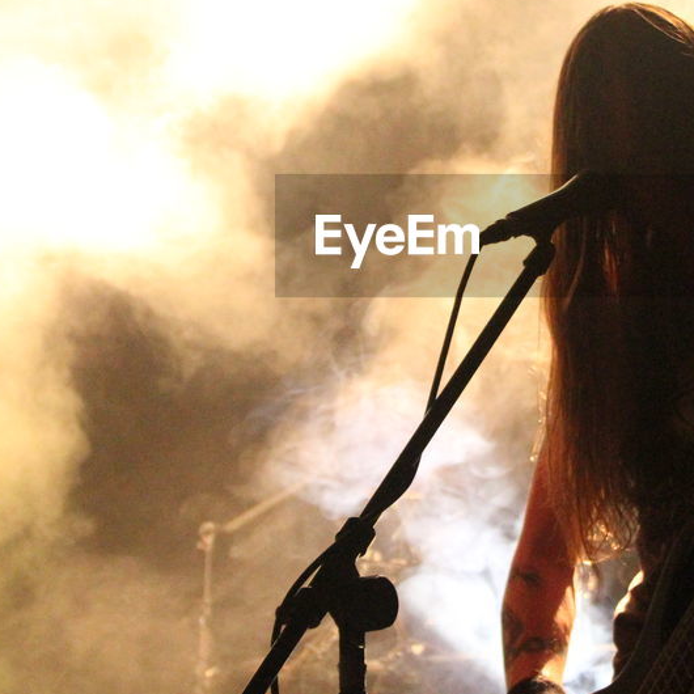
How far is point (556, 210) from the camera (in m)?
1.610
